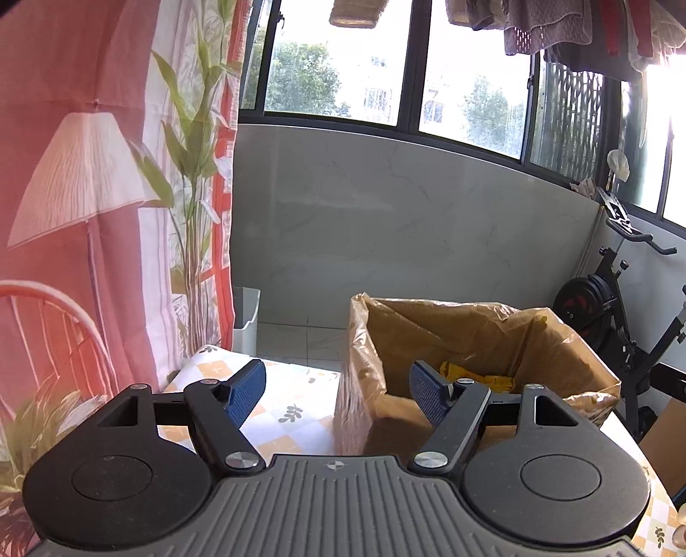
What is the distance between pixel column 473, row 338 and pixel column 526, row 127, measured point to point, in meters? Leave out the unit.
1.684
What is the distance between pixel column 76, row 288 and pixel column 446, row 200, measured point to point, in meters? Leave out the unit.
1.511
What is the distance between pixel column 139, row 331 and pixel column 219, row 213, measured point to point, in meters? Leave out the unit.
0.366
